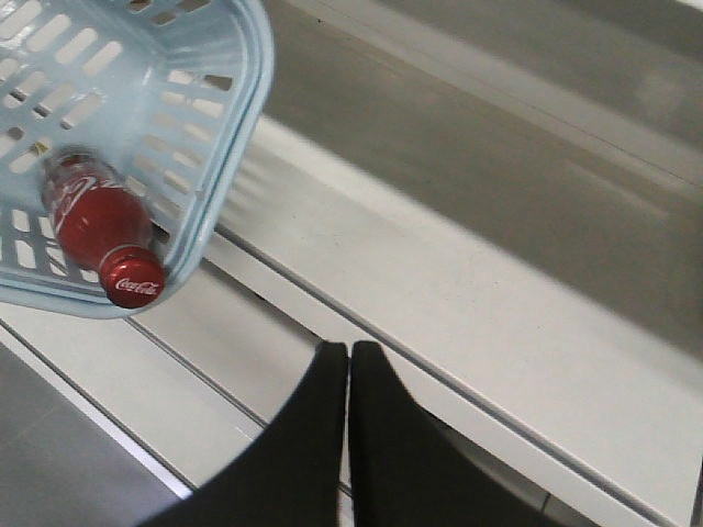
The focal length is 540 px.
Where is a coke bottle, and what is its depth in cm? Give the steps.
Pixel: (101, 222)
Edges: (68, 256), (137, 198)
Apparent size = sqrt((137 - 68)^2 + (256 - 198)^2) = 90 px
Physical size: about 5.4 cm
Distance = focal length * physical size / apparent size = 540 * 5.4 / 90 = 32.4 cm
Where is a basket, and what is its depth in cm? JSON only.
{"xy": [157, 85], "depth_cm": 44.4}
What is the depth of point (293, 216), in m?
0.455
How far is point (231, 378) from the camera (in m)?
0.679
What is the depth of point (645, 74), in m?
0.518
